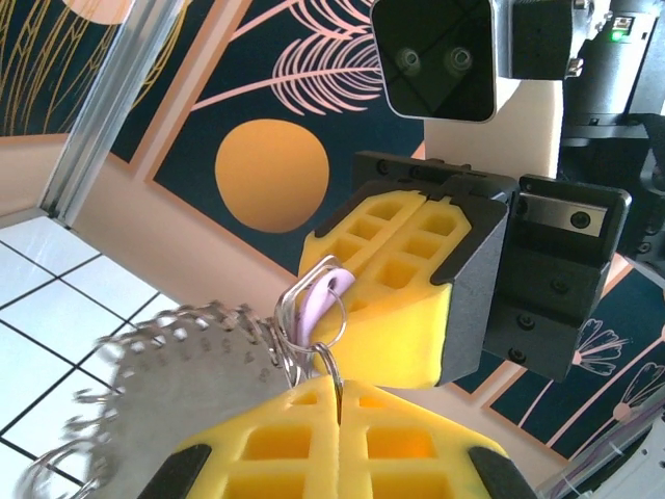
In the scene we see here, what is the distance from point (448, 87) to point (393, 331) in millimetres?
82

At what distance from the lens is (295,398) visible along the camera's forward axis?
3.19 inches

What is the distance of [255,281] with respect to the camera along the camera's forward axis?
0.69m

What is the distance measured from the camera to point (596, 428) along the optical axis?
2.448 ft

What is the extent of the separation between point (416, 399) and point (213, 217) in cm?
48.0

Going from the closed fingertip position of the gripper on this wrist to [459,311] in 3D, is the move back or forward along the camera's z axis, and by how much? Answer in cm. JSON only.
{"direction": "forward", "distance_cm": 2.2}

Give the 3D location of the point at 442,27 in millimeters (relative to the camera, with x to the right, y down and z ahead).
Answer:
(34, -68, 123)

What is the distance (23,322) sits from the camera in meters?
0.43

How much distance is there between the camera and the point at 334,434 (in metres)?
0.07

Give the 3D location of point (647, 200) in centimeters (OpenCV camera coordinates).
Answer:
(15.6, -2.5, 20.0)

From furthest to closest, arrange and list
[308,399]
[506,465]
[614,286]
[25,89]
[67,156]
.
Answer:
[614,286]
[67,156]
[25,89]
[308,399]
[506,465]

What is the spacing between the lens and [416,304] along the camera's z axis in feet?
0.34

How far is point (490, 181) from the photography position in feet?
0.45

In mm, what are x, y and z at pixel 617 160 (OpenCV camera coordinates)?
(146, -46, 207)

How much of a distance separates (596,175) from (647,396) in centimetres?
72.4

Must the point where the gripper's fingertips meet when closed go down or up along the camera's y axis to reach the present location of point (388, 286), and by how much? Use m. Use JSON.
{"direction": "up", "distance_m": 0.024}

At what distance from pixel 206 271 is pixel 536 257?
0.62m

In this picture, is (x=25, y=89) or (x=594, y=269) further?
(x=25, y=89)

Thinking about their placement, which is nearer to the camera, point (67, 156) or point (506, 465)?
point (506, 465)

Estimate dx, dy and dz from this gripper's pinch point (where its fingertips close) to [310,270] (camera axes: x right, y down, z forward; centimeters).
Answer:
(-0.7, -2.9, 1.2)

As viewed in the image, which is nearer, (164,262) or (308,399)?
(308,399)

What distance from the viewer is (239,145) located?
24.64 inches

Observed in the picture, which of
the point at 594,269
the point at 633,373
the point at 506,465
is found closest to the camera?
the point at 506,465

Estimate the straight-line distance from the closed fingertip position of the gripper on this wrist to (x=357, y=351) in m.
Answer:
0.02

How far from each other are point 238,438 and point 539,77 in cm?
12.9

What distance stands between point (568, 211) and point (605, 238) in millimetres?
14

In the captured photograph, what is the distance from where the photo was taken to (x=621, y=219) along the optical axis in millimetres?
131
